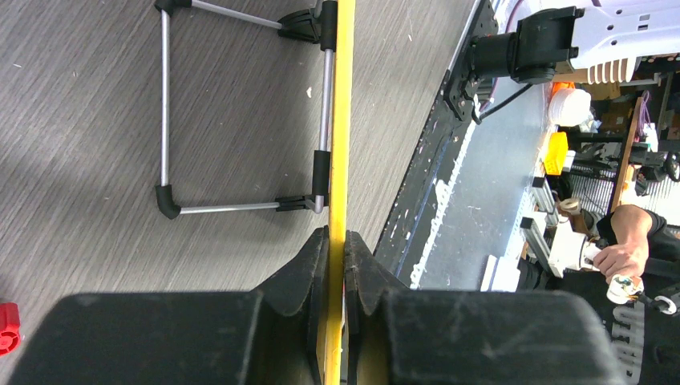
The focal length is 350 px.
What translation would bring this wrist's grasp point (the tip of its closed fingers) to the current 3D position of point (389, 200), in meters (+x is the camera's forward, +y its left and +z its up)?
(0.302, -0.067, 0.010)

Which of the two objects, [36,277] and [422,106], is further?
[422,106]

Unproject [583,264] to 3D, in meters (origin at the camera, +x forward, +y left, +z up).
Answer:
(1.009, -0.717, -0.204)

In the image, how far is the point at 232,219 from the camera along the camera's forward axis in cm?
29.3

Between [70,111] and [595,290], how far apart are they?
128.5cm

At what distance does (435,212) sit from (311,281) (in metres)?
0.47

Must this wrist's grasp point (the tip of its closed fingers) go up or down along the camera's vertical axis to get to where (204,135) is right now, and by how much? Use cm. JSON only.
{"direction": "up", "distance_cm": 6.3}

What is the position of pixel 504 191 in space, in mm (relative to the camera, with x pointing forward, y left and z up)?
(750, -359, 8)

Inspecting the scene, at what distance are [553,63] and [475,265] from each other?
0.39 meters

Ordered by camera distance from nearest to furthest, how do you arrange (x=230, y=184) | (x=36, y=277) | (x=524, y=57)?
1. (x=36, y=277)
2. (x=230, y=184)
3. (x=524, y=57)

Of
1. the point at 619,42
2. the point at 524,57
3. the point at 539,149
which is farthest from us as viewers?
the point at 539,149

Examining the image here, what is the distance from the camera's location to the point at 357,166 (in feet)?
1.30

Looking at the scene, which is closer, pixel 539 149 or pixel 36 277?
pixel 36 277

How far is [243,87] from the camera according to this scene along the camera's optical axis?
28.4 centimetres

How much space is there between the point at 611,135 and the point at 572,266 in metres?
2.56

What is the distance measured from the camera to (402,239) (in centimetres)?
48.5

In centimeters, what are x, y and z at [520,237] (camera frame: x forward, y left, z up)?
(87.0, -45.8, -10.9)

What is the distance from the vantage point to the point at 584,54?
421mm

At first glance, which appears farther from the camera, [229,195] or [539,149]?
[539,149]

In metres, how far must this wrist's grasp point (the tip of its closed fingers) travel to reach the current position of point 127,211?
0.17

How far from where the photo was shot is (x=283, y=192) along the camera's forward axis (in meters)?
0.33

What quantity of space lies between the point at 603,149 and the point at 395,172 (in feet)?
11.79

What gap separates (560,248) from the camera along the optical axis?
40.30 inches

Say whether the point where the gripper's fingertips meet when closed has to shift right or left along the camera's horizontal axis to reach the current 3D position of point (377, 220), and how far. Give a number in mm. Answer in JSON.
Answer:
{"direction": "right", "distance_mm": 50}

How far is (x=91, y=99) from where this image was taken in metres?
0.21

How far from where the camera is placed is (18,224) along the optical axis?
0.20 meters

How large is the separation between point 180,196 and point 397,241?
300mm
